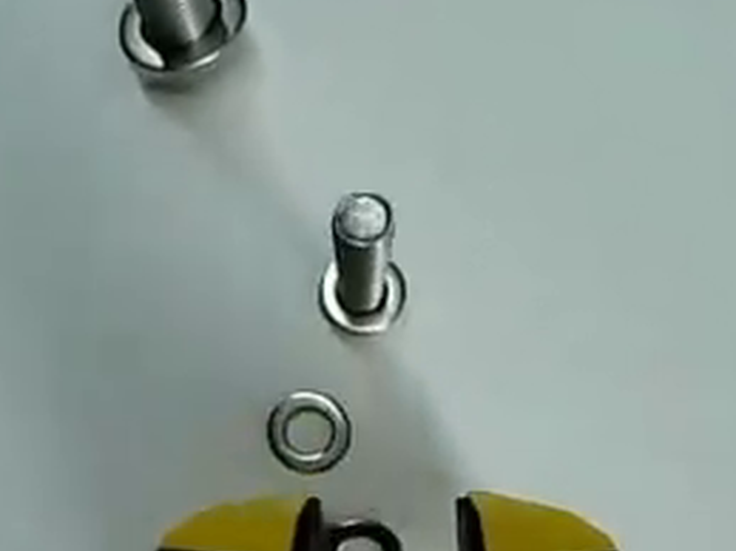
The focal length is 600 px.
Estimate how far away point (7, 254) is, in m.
0.147
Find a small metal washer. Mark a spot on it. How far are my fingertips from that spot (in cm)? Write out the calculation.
Where the fingertips would meet: pixel (415, 481), depth ~ 12.8 cm
Small metal washer: pixel (308, 401), depth ~ 13.7 cm
Ahead = object depth - fingertip depth = 13.7 - 12.8 = 0.9 cm
Right of the fingertips ~ -2.5 cm
Down from the fingertips ~ -1.7 cm
Straight-line distance = sqrt(ahead**2 + right**2 + down**2) = sqrt(0.9**2 + (-2.5)**2 + (-1.7)**2) = 3.2 cm
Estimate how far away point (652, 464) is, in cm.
13.2
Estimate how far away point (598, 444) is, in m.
0.134
